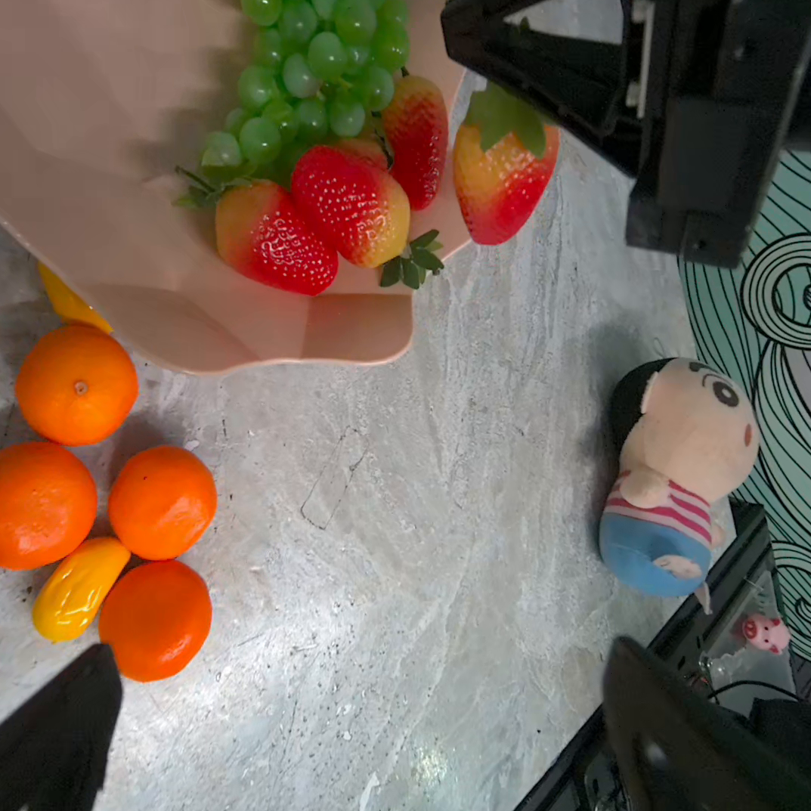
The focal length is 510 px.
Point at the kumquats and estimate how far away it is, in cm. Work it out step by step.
Location: (158, 621)
Edge pixels: (129, 571), (185, 665)
Size in pixels = sqrt((185 - 129)^2 + (665 - 571)^2) = 109 px
Physical size: about 4.1 cm
Depth = focal length * physical size / size in pixels = 510 * 4.1 / 109 = 19.2 cm
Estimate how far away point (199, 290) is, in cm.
22.8
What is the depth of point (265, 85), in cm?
23.7
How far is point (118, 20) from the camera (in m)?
0.227
